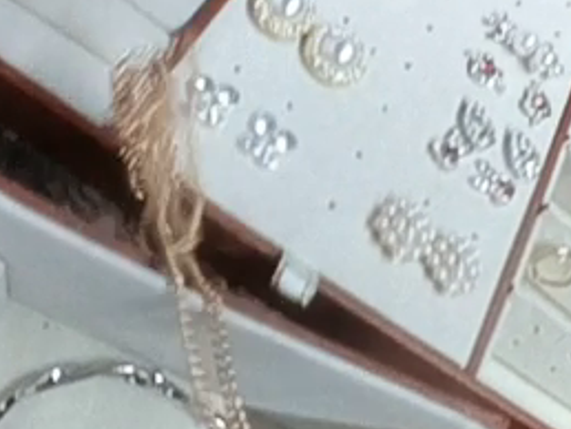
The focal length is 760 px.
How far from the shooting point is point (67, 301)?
13.1cm

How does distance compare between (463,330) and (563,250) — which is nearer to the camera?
(463,330)

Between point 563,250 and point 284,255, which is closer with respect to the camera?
point 284,255

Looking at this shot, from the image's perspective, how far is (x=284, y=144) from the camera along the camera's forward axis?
6.24 inches

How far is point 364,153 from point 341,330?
0.127ft

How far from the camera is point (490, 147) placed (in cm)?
17.8

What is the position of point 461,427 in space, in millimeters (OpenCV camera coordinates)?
(27, 33, 112)

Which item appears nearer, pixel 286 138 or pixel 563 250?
pixel 286 138

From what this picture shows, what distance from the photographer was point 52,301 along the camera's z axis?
13.5 cm

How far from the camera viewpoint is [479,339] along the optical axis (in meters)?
0.16

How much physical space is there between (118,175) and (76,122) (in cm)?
1.5

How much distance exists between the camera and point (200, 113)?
154mm

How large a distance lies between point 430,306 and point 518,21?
0.09 metres

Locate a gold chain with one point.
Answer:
[224,416]

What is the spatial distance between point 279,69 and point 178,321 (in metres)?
0.07

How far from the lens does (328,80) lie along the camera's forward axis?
16.7cm

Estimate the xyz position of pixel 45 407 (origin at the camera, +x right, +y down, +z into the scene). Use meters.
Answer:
(-0.049, 0.038, 0.144)

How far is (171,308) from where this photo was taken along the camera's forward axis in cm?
11.2
